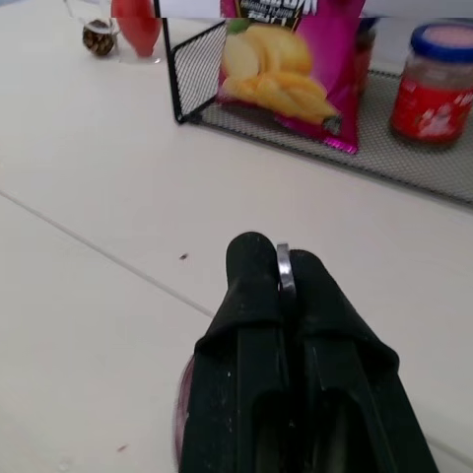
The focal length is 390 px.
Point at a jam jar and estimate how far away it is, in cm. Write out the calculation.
Location: (445, 64)
Edges: (429, 144), (459, 23)
Span in pixels = √((459 − 429)² + (144 − 23)²) = 125 px
True span ≈ 8.8 cm
Depth = focal length × true span ÷ span in pixels = 390 × 8.8 ÷ 125 = 27.5 cm
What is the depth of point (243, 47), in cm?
28.5
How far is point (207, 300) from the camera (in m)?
0.214
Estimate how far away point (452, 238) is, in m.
0.244
